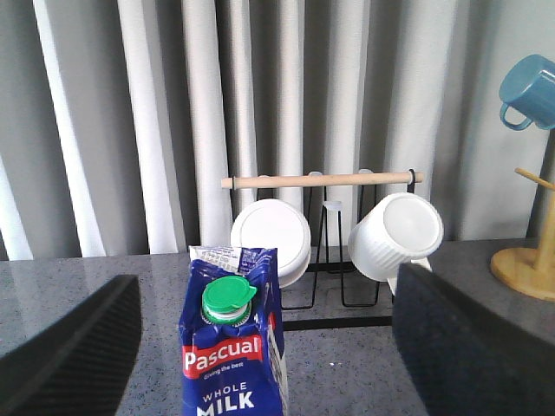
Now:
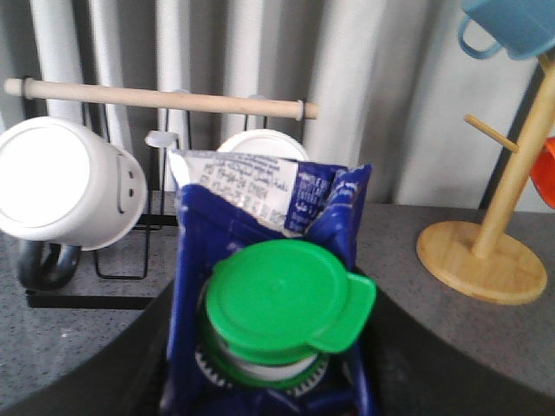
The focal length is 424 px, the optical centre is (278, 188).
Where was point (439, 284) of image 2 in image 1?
[518, 293]
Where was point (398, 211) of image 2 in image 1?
[466, 245]
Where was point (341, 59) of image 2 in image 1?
[413, 138]
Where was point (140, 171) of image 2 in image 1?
[310, 230]
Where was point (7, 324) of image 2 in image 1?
hidden
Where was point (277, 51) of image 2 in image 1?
[366, 138]
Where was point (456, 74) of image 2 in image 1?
[494, 139]
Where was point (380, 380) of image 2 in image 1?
on the gripper
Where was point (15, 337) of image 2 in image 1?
hidden
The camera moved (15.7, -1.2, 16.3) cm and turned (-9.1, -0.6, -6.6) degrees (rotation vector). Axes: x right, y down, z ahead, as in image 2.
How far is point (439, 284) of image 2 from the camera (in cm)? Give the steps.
Match in image 1: (518, 293)
Lens distortion: small
Without the rotation = (518, 293) rotated by (9.1, 0.6, 6.6) degrees = (507, 250)
Shift in x = 507 − 439 = 68 px
Pixels from centre = 507 − 278 = 229 px
Depth = (focal length × move right − pixels from centre × move ahead) / shift = (424 × 15.7 − 229 × 16.3) / 68 = (6656.8 − 3732.7) / 68 = 2924.1 / 68 = 43.0 cm
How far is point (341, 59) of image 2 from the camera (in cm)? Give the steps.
Match in image 1: (413, 138)
Lens distortion: small
Without the rotation = (413, 138) rotated by (9.1, 0.6, 6.6) degrees = (431, 85)
Shift in x = 431 − 341 = 90 px
Pixels from centre = 431 − 278 = 153 px
Depth = (focal length × move right − pixels from centre × move ahead) / shift = (424 × 15.7 − 153 × 16.3) / 90 = (6656.8 − 2493.9) / 90 = 4162.9 / 90 = 46.3 cm
